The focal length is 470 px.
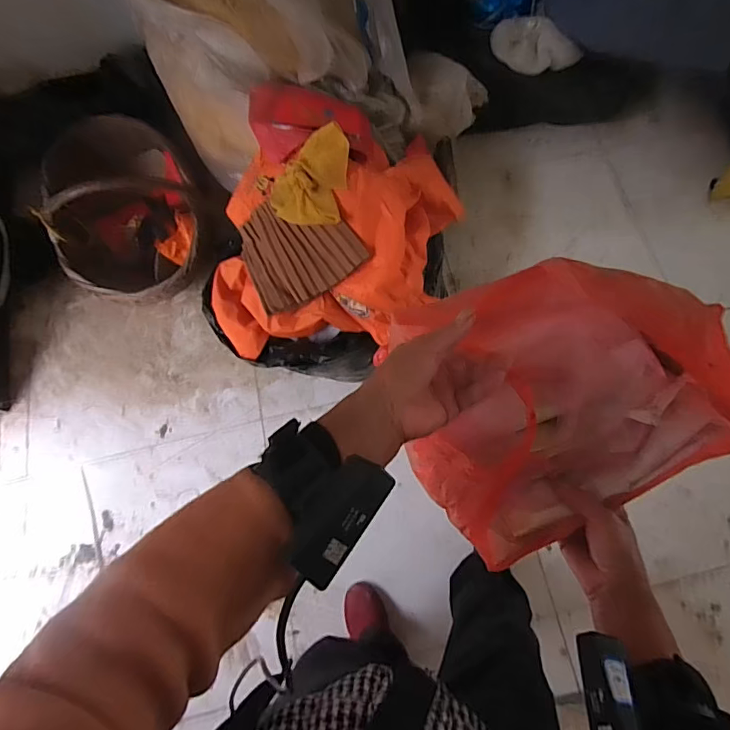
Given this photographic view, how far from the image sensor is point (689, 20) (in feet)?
3.243

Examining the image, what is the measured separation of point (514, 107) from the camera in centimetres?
123.0

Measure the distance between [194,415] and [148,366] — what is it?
0.187 m

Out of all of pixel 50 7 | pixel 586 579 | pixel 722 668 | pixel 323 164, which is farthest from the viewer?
pixel 50 7

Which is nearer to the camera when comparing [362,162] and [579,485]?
[579,485]

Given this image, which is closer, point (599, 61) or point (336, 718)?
point (336, 718)

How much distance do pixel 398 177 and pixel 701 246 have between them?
0.907 metres

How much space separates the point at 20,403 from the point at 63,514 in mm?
294

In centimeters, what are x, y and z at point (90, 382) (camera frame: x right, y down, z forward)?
(-68.9, 3.5, 123.7)

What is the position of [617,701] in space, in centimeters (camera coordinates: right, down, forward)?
(17.5, 22.8, 33.5)

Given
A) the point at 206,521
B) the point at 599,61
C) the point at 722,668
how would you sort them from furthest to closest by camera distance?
the point at 599,61 → the point at 722,668 → the point at 206,521

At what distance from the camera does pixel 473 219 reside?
1292mm

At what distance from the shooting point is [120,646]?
9.13 inches

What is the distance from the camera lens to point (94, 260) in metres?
1.196

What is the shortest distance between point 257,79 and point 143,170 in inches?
16.70

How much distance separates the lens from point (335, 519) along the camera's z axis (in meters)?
0.268

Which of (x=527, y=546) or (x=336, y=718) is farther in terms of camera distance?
(x=527, y=546)

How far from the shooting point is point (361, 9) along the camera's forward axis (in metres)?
0.874

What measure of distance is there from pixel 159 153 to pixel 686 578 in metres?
1.661

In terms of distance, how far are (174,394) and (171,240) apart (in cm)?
39.2

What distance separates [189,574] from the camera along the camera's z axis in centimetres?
26.0

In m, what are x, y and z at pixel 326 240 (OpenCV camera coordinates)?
(-0.074, -0.251, 0.912)

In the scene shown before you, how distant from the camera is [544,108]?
124.5 centimetres
